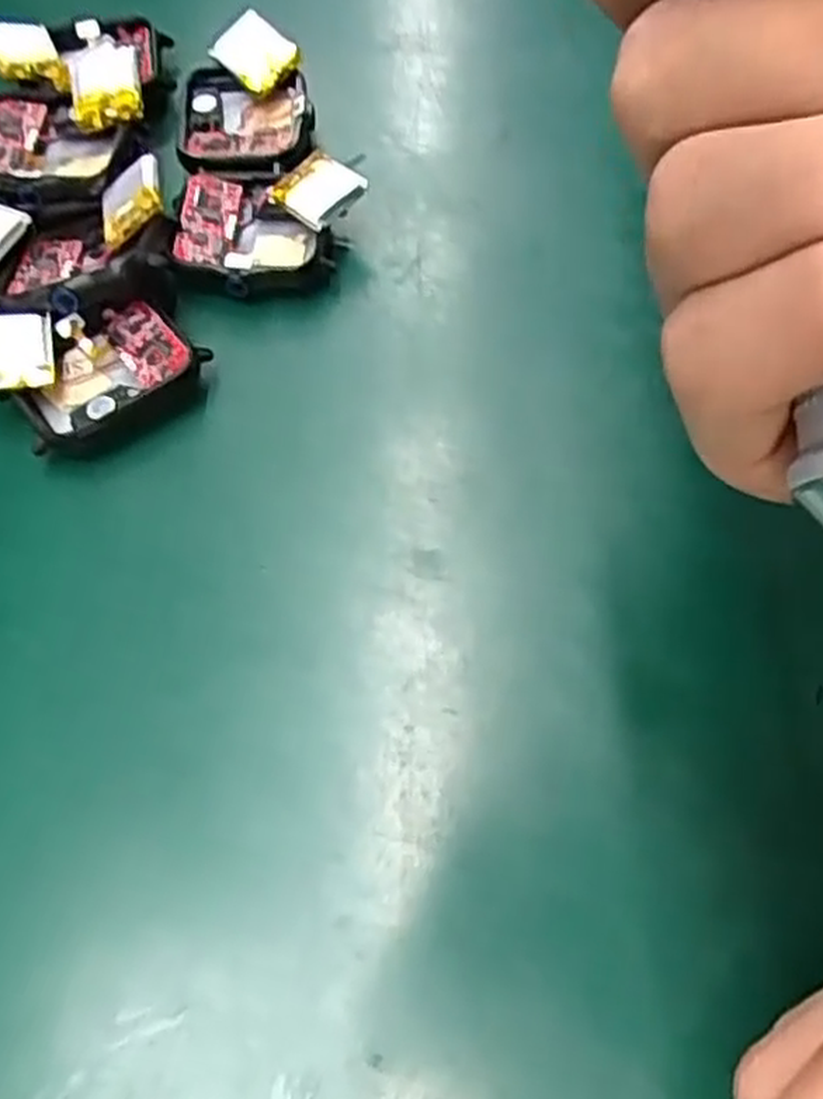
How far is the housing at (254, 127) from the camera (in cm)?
27.3
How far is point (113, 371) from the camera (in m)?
0.227
